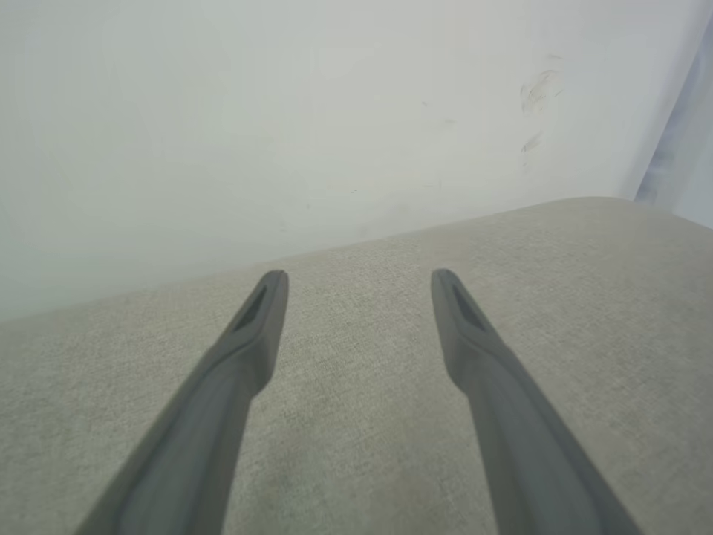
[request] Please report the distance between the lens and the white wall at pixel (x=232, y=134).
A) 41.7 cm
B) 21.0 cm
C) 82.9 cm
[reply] A
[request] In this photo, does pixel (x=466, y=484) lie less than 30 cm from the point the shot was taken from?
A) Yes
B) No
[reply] A
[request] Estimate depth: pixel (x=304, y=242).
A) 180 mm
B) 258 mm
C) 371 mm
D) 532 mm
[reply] D
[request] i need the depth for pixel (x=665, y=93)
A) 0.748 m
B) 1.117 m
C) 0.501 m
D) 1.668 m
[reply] A
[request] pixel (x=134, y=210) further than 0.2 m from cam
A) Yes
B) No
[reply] A
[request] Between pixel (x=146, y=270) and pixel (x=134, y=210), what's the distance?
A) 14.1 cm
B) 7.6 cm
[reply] B
